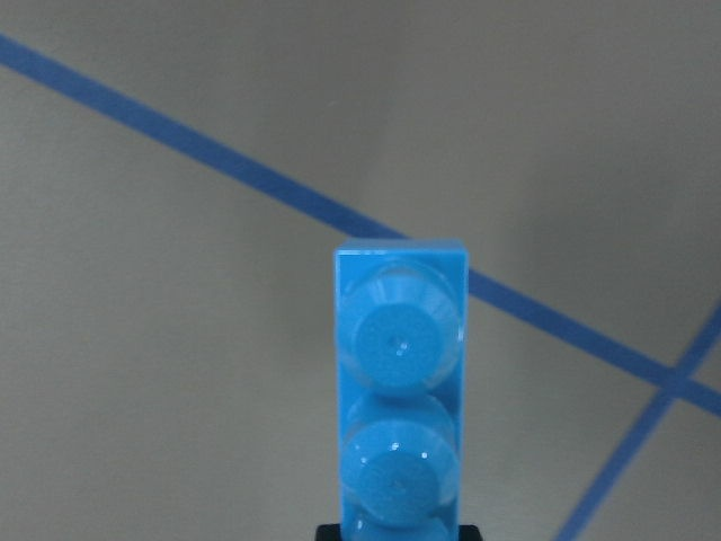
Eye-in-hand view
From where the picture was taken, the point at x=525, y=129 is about 202 mm away.
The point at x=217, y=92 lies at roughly 196 mm from the camera.
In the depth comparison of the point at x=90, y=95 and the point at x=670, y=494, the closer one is the point at x=90, y=95.
